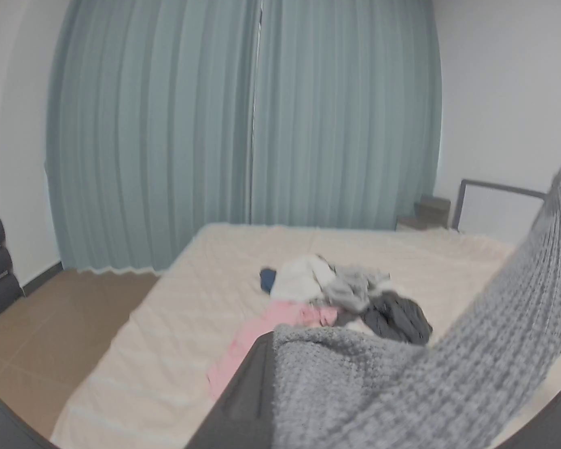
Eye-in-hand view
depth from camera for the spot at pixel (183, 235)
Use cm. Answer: 140.0 cm
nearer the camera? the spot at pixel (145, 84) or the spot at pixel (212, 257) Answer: the spot at pixel (212, 257)
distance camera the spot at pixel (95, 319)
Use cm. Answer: 84.5 cm
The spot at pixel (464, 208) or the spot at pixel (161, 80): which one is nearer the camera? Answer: the spot at pixel (161, 80)
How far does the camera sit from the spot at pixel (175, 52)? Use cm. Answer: 105.2 cm
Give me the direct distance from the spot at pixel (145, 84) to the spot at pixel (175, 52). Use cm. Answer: 29.3 cm
